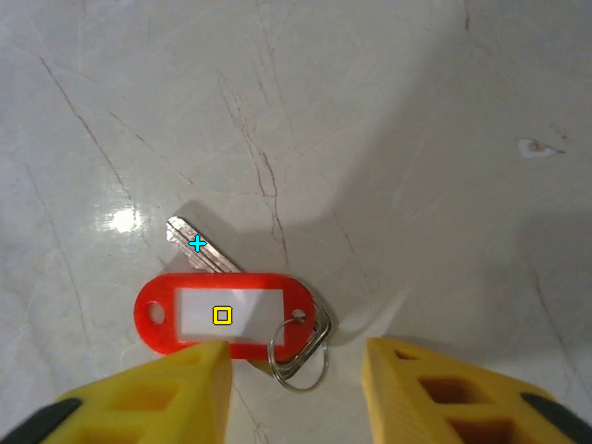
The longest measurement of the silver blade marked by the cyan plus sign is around 2.1 cm.
